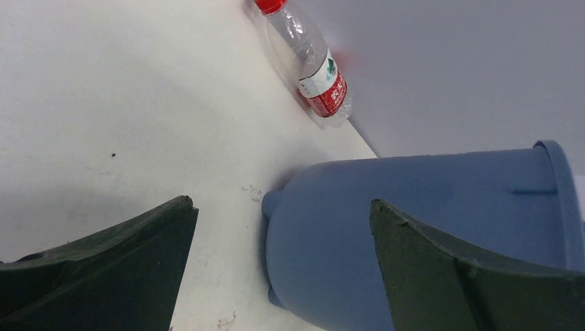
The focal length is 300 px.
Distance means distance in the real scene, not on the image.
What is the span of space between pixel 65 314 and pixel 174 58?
227 millimetres

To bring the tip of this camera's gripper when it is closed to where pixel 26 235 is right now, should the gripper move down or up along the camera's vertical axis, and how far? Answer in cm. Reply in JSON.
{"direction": "down", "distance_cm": 2.1}

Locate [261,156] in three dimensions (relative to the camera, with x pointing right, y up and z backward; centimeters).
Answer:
(-3.5, 1.5, -35.2)

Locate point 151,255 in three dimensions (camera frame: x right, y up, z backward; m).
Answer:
(-0.048, -0.030, -0.103)

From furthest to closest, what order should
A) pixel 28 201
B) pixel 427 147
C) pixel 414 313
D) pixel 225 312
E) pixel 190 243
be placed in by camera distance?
pixel 427 147, pixel 225 312, pixel 28 201, pixel 190 243, pixel 414 313

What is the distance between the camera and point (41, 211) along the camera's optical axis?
0.572 feet

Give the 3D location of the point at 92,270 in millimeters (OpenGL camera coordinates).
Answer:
(-49, -25, -73)

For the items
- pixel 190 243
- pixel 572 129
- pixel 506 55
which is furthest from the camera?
pixel 572 129

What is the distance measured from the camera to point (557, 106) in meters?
0.42

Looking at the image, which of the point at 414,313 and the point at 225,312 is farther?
the point at 225,312

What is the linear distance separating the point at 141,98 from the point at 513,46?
15.51 inches

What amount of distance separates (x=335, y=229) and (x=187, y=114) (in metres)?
0.17

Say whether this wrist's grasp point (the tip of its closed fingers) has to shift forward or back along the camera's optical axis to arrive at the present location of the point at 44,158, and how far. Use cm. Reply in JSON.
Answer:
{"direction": "forward", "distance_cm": 2.6}

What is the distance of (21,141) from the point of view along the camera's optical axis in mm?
167

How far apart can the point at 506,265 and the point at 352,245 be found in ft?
0.69

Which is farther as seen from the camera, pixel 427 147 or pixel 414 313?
pixel 427 147

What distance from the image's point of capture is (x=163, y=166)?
0.24 meters

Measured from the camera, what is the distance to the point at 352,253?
269mm

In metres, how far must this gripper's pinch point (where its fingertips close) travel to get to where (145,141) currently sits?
0.14

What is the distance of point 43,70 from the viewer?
0.17 metres

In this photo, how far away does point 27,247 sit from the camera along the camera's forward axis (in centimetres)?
17.0

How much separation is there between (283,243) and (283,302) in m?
0.08

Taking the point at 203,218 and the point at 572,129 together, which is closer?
the point at 203,218

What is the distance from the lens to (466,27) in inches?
12.82

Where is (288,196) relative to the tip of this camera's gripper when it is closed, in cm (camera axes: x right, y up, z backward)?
(0.3, -1.4, -18.6)

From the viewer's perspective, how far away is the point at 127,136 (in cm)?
21.7
